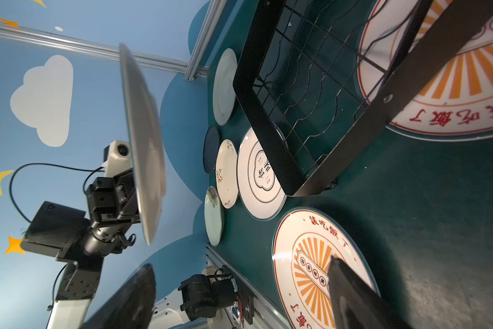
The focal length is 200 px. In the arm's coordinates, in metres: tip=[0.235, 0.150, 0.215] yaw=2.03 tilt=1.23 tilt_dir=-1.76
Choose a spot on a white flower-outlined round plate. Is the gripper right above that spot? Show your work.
White flower-outlined round plate: at (263, 197)
Spot straight below the gripper: (446, 230)
Error right in the picture ≈ -0.292 m
Error up in the picture ≈ 0.018 m
Picture right, in the arm's axes = (cos(yaw), sin(yaw)) = (cos(2.03), sin(2.03)) = (-0.443, 0.896)
Picture up, in the arm's axes = (-sin(yaw), cos(yaw)) = (-0.896, -0.443)
Move = error right × picture right + error up × picture up = -0.292 × (-0.443, 0.896) + 0.018 × (-0.896, -0.443) = (0.113, -0.270) m
New position = tip + move = (0.235, 0.150) + (0.113, -0.270) = (0.348, -0.120) m
Distance to move = √(0.113² + (-0.270)²) = 0.293 m
Lined up (within 0.02 m)? 0.293 ≥ 0.02, so no
